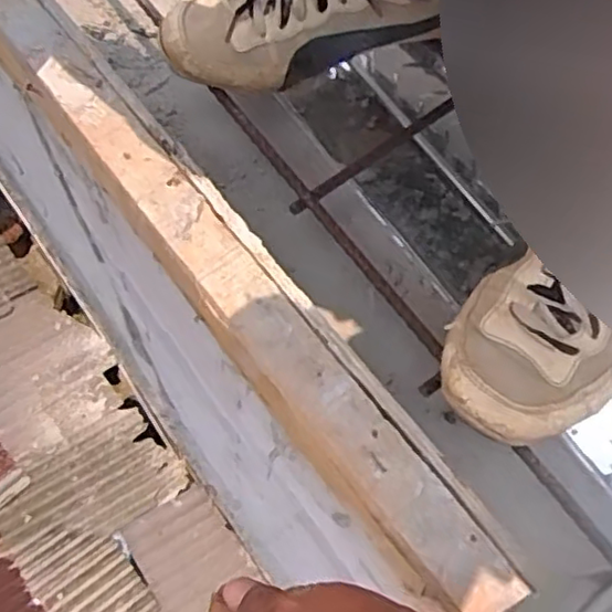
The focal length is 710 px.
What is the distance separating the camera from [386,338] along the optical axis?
51.8 centimetres

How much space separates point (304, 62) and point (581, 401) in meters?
0.282

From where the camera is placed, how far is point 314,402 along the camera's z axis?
1.246 feet

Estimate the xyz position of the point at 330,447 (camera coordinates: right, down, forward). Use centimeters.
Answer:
(1.2, 7.4, 37.6)

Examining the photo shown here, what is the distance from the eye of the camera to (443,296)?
0.532 meters

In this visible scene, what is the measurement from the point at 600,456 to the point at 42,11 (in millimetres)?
479

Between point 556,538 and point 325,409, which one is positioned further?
point 556,538

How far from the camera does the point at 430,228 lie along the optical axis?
1.821ft

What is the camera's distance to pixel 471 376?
417mm

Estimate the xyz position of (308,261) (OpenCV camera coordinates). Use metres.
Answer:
(0.001, -0.033, 0.531)

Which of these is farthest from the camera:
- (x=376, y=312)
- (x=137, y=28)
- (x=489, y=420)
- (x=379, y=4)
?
(x=137, y=28)

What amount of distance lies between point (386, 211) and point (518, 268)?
145 millimetres

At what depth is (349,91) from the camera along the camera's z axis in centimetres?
59.0

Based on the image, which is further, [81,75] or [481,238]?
[481,238]

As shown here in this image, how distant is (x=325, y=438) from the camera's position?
378 mm

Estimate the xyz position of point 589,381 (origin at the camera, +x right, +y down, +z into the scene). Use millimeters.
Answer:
(161, 43, 431)

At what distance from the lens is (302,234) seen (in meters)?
0.536

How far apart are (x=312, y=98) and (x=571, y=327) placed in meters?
0.279

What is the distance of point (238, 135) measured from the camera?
56.3 cm

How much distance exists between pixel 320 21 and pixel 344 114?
0.369 feet

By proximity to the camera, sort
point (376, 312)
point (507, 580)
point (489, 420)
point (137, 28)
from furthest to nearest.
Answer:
point (137, 28), point (376, 312), point (489, 420), point (507, 580)

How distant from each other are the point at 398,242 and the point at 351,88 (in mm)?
145

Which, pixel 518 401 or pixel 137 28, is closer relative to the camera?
pixel 518 401
